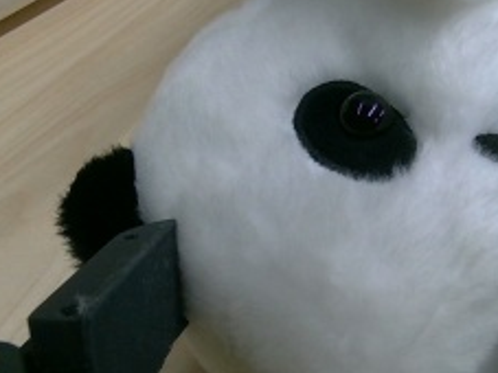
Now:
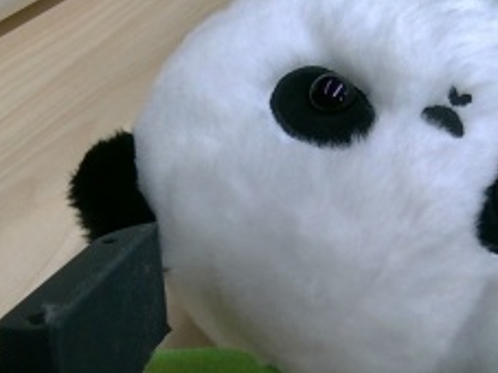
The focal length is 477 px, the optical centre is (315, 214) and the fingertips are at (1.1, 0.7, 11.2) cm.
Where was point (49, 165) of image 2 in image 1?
[40, 178]
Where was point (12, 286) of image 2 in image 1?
out of view
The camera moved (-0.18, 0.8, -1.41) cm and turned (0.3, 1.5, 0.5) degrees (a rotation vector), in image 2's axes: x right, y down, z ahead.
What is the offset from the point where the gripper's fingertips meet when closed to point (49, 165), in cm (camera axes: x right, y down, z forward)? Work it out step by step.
Match in image 1: (40, 178)
Lens distortion: small
With the camera's turn undone = (40, 178) rotated by (-0.3, -1.5, -0.5) degrees = (23, 182)
Shift in x = 23 - 49 = -26 px
Pixels from centre = 23 - 315 = -292 px
Depth = (focal length × move right - pixels from centre × move ahead) / shift = (477 × (-0.18) - (-292) × (-1.41)) / (-26) = (-85.86 - 411.72) / (-26) = -497.58 / (-26) = 19.1 cm
Right of the camera = (x - centre x) × depth / focal length = (49 - 315) × 19.1 / 477 = -10.7 cm
Down from the camera = (y - centre y) × depth / focal length = (165 - 214) × 19.1 / 477 = -2.0 cm
Offset = (right, down, depth) - fingertips = (-10.7, -2.0, 19.1) - (1.1, 0.7, 11.2) = (-11.8, -2.7, 7.9) cm
Between the fingers? no
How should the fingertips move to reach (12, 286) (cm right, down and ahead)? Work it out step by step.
Match in image 1: out of view, so can't triangulate
Depth by eye ≈ 16.4 cm
Right of the camera ≈ -10.6 cm
Down from the camera ≈ 2.5 cm
Offset = (right, down, depth) - fingertips = (-10.6, 2.5, 16.4) - (1.1, 0.7, 11.2) = (-11.7, 1.8, 5.2) cm
Between the fingers? no
